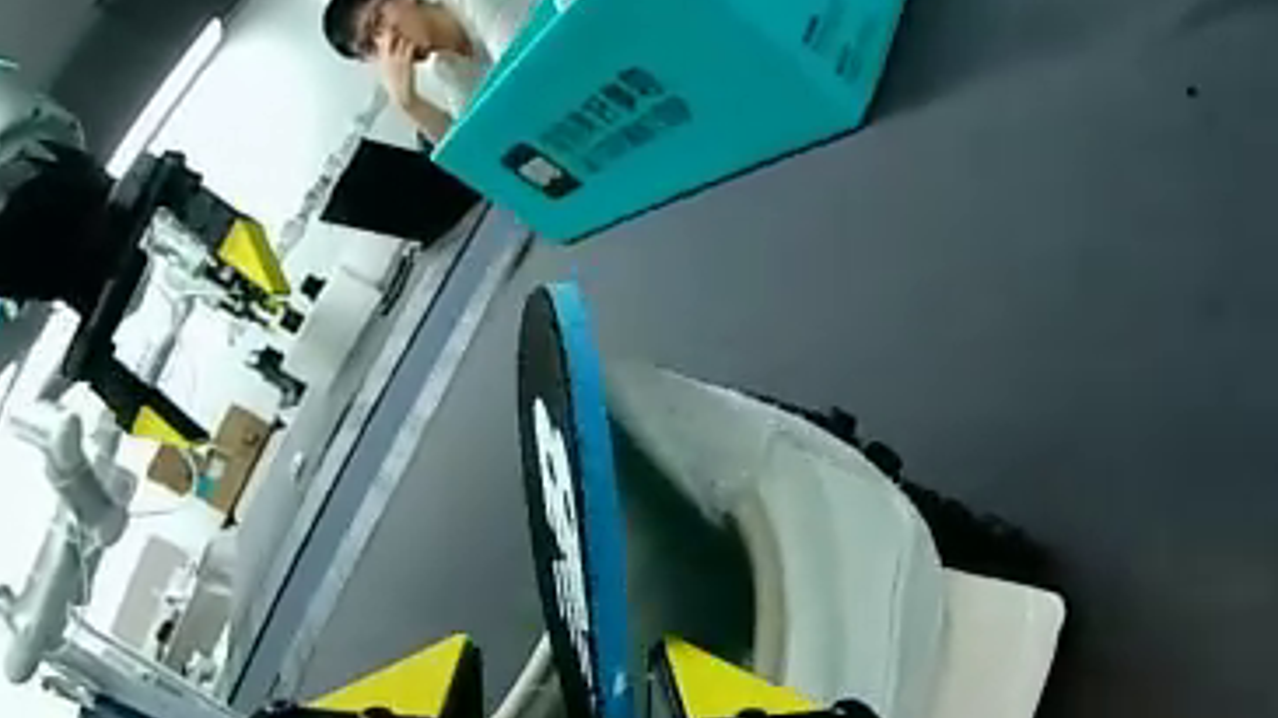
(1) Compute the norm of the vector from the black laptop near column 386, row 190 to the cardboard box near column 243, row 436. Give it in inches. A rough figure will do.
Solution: 128 inches
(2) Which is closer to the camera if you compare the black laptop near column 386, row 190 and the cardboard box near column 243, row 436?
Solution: the black laptop
